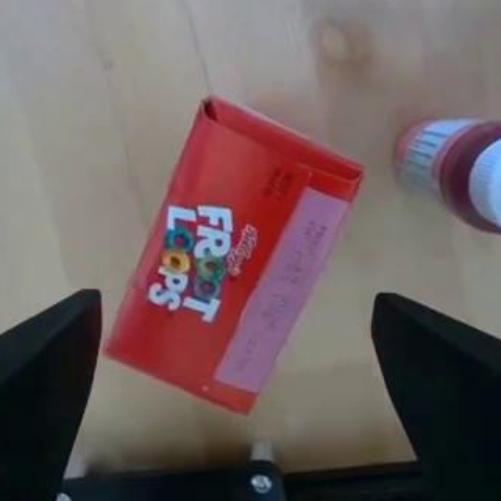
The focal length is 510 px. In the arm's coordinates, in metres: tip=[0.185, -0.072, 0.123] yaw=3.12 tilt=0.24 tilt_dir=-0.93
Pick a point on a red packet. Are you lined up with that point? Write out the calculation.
Red packet: at (262, 191)
Spot straight below the gripper: (239, 292)
Gap right in the image ≈ 0.005 m
Gap up in the image ≈ 0.025 m
Image right, in the arm's axes = (cos(yaw), sin(yaw)) = (cos(3.12), sin(3.12)) = (-1.000, 0.022)
Image up, in the arm's axes = (-sin(yaw), cos(yaw)) = (-0.022, -1.000)
Move = gap right × image right + gap up × image up = 0.005 × (-1.000, 0.022) + 0.025 × (-0.022, -1.000) = (-0.006, -0.025) m
New position = tip + move = (0.185, -0.072) + (-0.006, -0.025) = (0.179, -0.097) m
Distance to move = √((-0.006)² + (-0.025)²) = 0.026 m
Lined up (within 0.02 m)? 0.026 ≥ 0.02, so no
